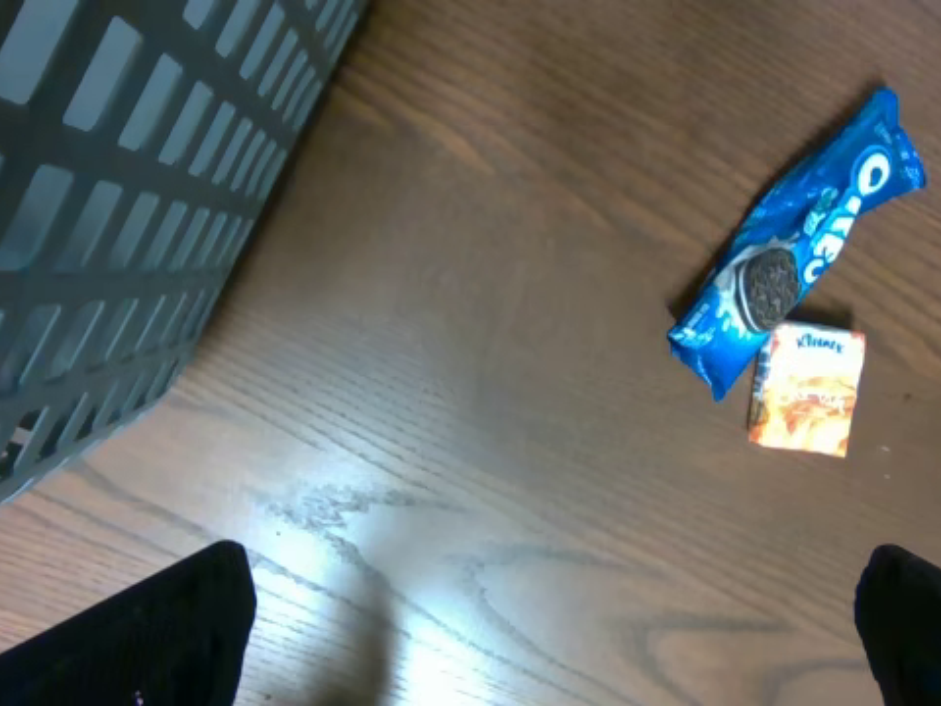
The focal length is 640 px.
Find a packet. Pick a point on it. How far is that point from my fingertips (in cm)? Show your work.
Where the fingertips would meet: at (544, 580), depth ≈ 9.5 cm
Packet: at (863, 173), depth ≈ 33.8 cm
Forward = object depth - fingertip depth = 33.8 - 9.5 = 24.3 cm
Right of the fingertips ≈ 16.8 cm
Down from the fingertips ≈ -13.0 cm
Straight-line distance = √(forward² + right² + down²) = √(24.3² + 16.8² + (-13.0)²) = 32.3 cm
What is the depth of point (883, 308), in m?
0.392
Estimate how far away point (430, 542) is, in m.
0.372
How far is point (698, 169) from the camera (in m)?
0.371
